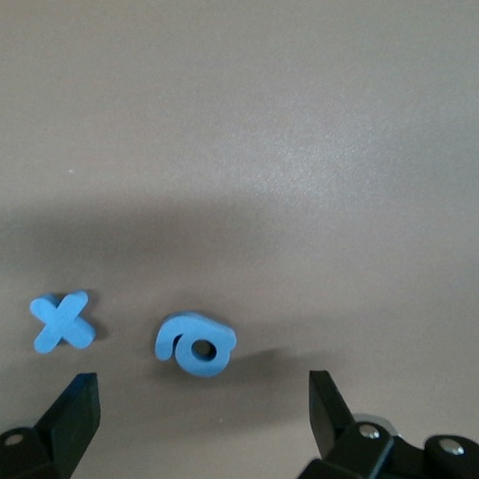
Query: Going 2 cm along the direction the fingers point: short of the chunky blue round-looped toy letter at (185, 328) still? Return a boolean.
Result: false
